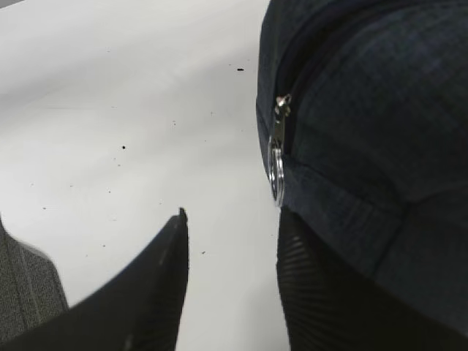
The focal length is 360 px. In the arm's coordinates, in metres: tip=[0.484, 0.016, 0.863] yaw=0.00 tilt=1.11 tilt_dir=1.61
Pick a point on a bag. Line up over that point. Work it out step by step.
Bag: pixel (363, 106)
Spot straight below the gripper: (246, 327)
Offset right in the image ≈ 0.041 m
Offset up in the image ≈ 0.020 m
Image right, in the arm's axes = (cos(yaw), sin(yaw)) = (cos(0.00), sin(0.00)) = (1.000, 0.000)
Image up, in the arm's axes = (-sin(yaw), cos(yaw)) = (0.000, 1.000)
Move = offset right * image right + offset up * image up = 0.041 * (1.000, 0.000) + 0.020 * (0.000, 1.000) = (0.041, 0.020) m
New position = tip + move = (0.484, 0.016) + (0.041, 0.020) = (0.525, 0.036) m
Distance to move = sqrt(0.041^2 + 0.020^2) = 0.046 m
Already lined up (within 0.02 m)? 0.046 >= 0.02, so no
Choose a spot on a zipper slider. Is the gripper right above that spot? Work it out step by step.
Zipper slider: pixel (283, 102)
Spot straight below the gripper: (246, 327)
Offset right in the image ≈ 0.021 m
Offset up in the image ≈ 0.043 m
Image right, in the arm's axes = (cos(yaw), sin(yaw)) = (cos(0.00), sin(0.00)) = (1.000, 0.000)
Image up, in the arm's axes = (-sin(yaw), cos(yaw)) = (0.000, 1.000)
Move = offset right * image right + offset up * image up = 0.021 * (1.000, 0.000) + 0.043 * (0.000, 1.000) = (0.021, 0.043) m
New position = tip + move = (0.484, 0.016) + (0.021, 0.043) = (0.505, 0.059) m
Distance to move = sqrt(0.021^2 + 0.043^2) = 0.048 m
Lined up (within 0.02 m)? 0.048 >= 0.02, so no
